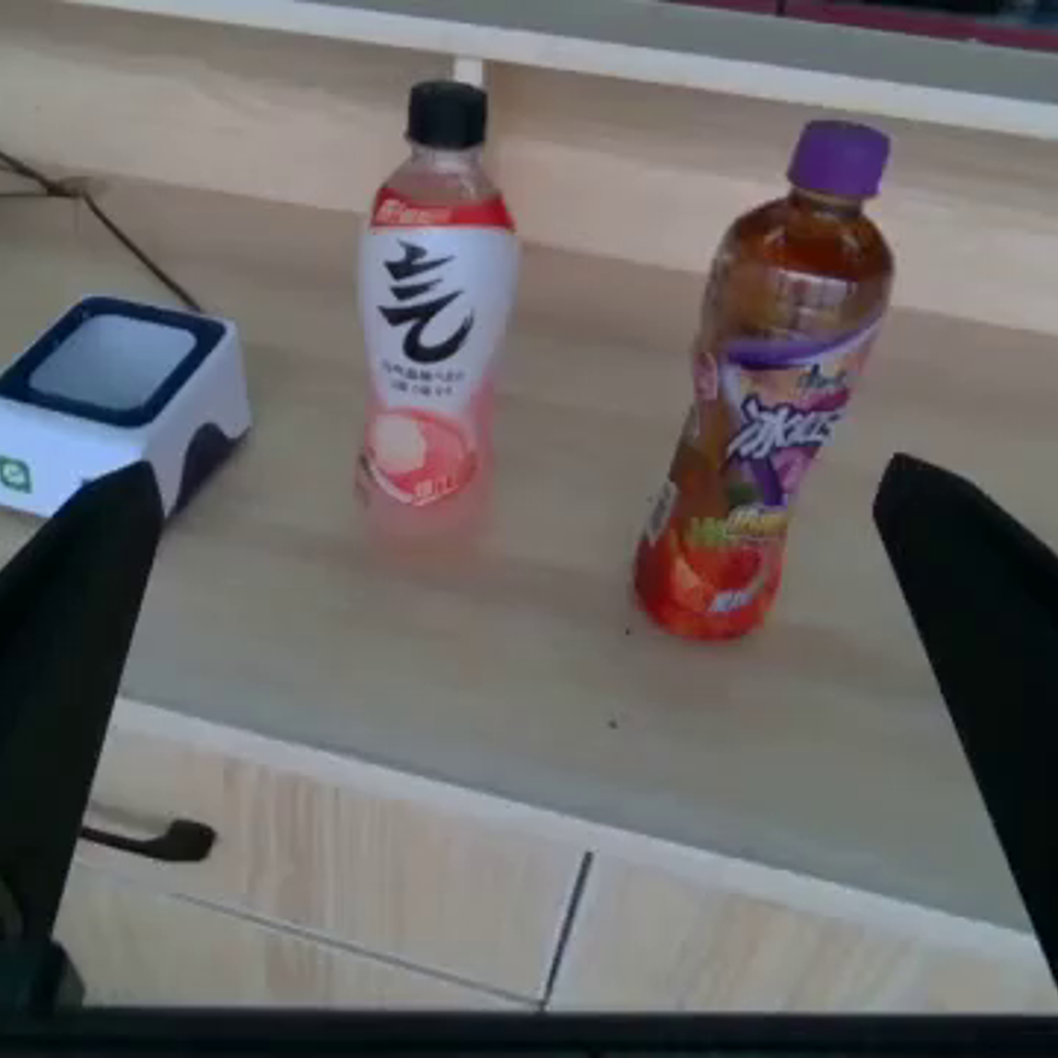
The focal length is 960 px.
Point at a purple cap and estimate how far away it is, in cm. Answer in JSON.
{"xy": [841, 160], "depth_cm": 31.3}
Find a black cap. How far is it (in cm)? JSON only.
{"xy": [448, 116], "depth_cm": 34.3}
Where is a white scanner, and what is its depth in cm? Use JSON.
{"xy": [107, 409], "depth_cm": 43.6}
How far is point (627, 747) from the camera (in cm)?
38.6
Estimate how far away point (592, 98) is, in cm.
64.1
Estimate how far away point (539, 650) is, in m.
0.422
